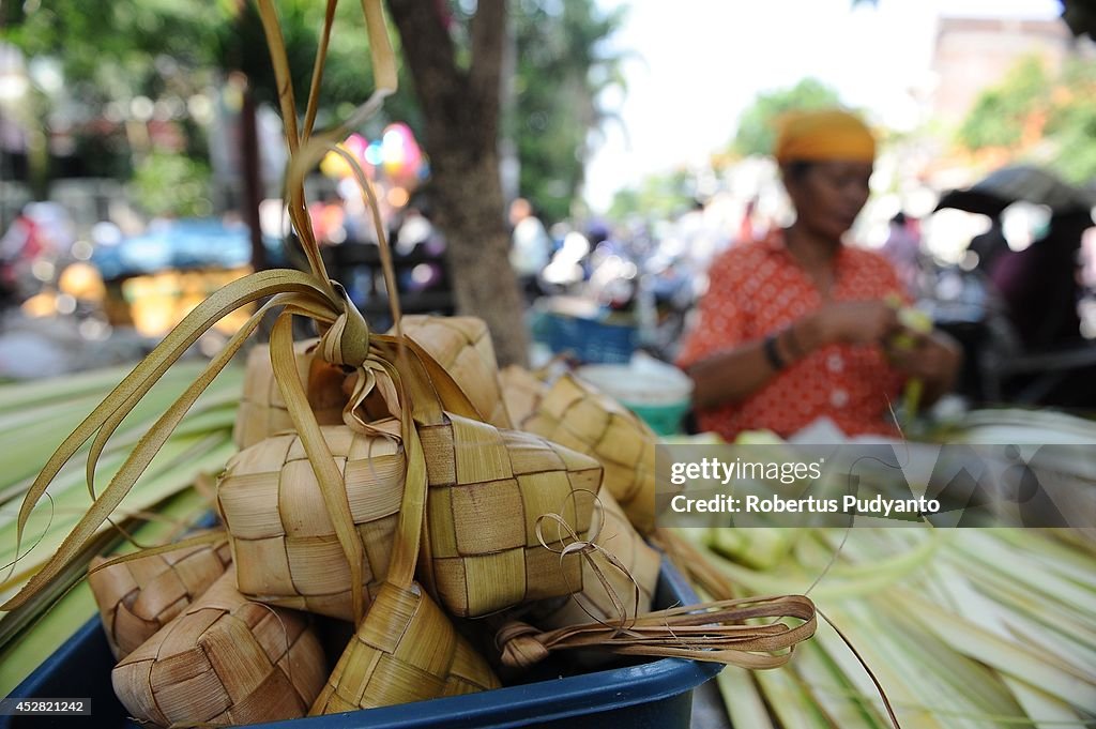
<question>What's the depth to the orange head wrap? [metres] Leave out the unit.</question>
<answer>1.59</answer>
<question>Let's figure out how wide the red patterned blouse is. [metres] Leave out the unit.</question>
<answer>0.47</answer>
<question>How far apart are the red patterned blouse at (774, 306) and the person in background at (809, 307) in real space, point to point? [metres] Leave out the unit.</question>
<answer>0.06</answer>
<question>How far is the green plastic bowl from where the picture was taken? [metres] Leave out the unit.</question>
<answer>1.48</answer>
<question>How wide is the person in background at (809, 307) from the gripper's point of view? [metres] Leave out the unit.</question>
<answer>0.47</answer>
